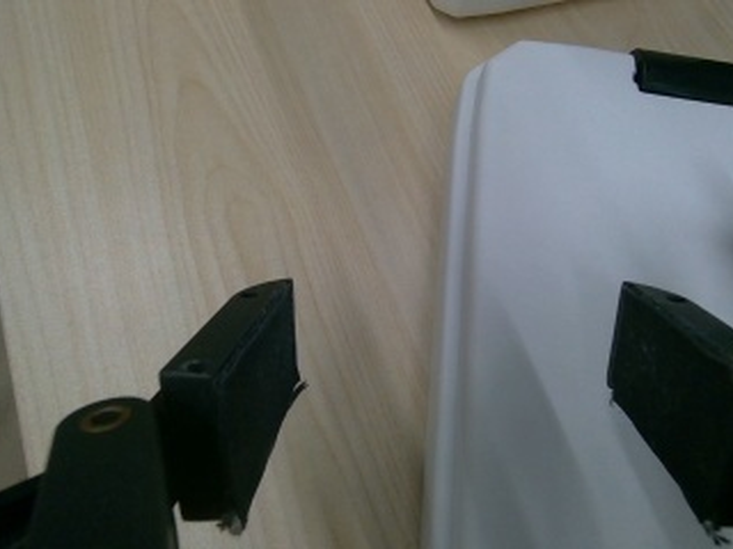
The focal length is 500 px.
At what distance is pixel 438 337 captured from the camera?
140 mm

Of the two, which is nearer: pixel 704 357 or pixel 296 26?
pixel 704 357

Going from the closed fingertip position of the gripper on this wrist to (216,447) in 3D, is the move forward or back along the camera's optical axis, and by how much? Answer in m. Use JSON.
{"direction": "back", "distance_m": 0.044}

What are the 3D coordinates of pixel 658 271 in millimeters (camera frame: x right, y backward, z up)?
(82, -133, 1)

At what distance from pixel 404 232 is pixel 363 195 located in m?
0.019

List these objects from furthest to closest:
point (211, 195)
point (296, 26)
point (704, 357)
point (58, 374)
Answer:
point (296, 26), point (211, 195), point (58, 374), point (704, 357)

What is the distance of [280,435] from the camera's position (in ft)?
0.465

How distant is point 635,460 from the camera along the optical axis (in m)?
0.115

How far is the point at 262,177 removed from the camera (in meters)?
0.170

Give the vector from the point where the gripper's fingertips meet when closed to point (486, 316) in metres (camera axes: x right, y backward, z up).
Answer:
(0.014, -0.016, -0.005)

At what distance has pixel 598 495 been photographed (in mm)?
112

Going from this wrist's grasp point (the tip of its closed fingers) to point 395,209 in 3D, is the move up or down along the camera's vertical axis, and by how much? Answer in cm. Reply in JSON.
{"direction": "up", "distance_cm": 2.8}

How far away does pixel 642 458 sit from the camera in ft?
0.378

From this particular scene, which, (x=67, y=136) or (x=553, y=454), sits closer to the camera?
(x=553, y=454)

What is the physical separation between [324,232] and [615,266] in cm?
8.9

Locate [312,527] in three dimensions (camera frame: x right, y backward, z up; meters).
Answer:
(-0.014, -0.134, -0.068)

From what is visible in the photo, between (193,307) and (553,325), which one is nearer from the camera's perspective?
(553,325)

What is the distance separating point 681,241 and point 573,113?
50mm

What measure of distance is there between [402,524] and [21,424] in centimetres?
10.7

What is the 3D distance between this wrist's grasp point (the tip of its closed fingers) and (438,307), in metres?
0.033

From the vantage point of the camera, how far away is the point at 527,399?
0.392 ft

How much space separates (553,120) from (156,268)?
13.0cm

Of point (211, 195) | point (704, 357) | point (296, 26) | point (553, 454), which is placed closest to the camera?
point (704, 357)

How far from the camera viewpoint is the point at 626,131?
149 mm

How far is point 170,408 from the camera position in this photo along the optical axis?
0.067m

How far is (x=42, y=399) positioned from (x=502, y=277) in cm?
13.0

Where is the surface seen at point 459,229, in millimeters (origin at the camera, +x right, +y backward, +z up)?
(28, -145, 13)
